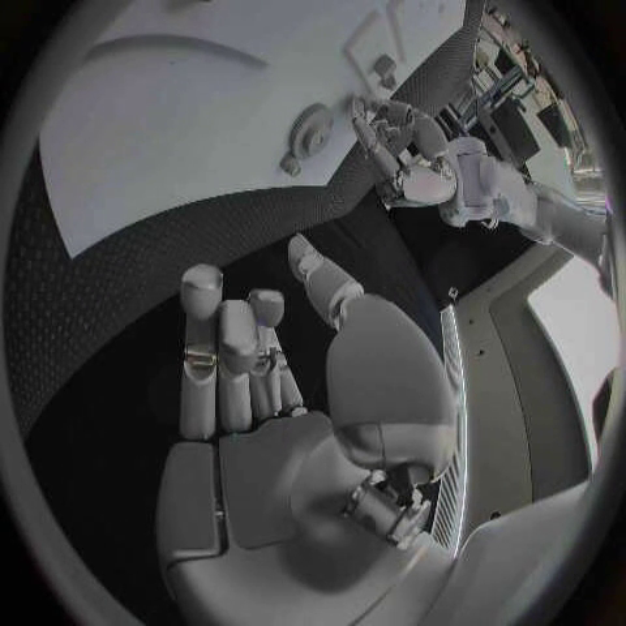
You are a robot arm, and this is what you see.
Comparing how far the surface at (218, 251) and the surface at (202, 249) are from the camera, the farther is the surface at (218, 251).
In camera coordinates, the surface at (223, 208) has a depth of seven inches.
The depth of the surface at (208, 155) is four inches.
In the real scene, the surface at (223, 208) and the surface at (218, 251) are separated by three inches, point to point.
The distance between the lens and the surface at (351, 166) is fourteen inches.
The vector from the surface at (304, 181) to the surface at (351, 166) has a length of six inches.
The distance between the lens and the surface at (161, 261) is six inches.
The distance between the lens and the surface at (304, 181) is ten inches.
